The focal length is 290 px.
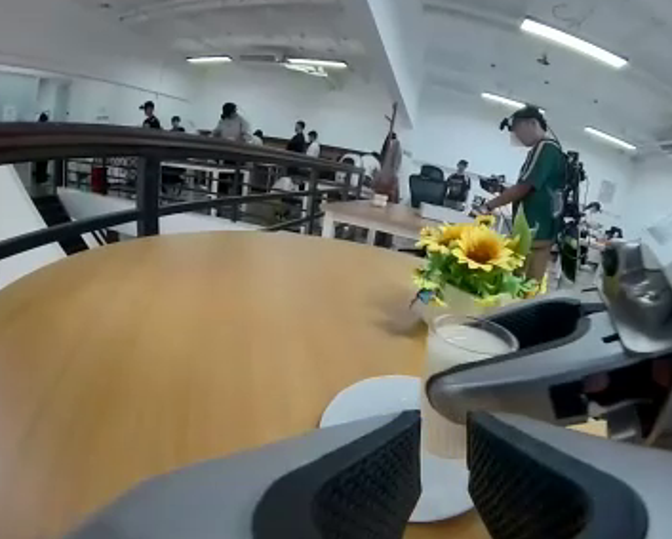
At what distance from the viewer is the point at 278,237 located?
83.0 centimetres

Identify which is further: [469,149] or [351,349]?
[469,149]

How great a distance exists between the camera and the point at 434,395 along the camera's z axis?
128mm

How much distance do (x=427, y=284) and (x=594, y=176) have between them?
6.631m

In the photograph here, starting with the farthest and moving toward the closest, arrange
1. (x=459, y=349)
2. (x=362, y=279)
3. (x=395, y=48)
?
(x=395, y=48)
(x=362, y=279)
(x=459, y=349)

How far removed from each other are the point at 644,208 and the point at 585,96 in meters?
2.740

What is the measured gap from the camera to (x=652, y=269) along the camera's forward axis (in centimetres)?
8.3

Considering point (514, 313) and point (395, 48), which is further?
point (395, 48)

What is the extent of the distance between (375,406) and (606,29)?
4647 mm

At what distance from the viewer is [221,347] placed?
1.113 feet

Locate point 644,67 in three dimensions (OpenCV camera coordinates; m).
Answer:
(3.925, -3.012, 1.944)

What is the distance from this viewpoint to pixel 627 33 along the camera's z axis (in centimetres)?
166.9

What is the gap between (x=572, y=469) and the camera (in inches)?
1.86

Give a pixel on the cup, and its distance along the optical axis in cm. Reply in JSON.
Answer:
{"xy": [465, 359], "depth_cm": 13.8}

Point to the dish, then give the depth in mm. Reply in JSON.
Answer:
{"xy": [368, 402], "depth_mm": 258}

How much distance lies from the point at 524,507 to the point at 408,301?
0.463 m

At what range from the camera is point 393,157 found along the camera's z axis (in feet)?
8.925

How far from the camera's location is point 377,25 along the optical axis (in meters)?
1.965

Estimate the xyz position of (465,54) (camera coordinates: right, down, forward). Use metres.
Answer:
(1.919, -3.781, 3.928)
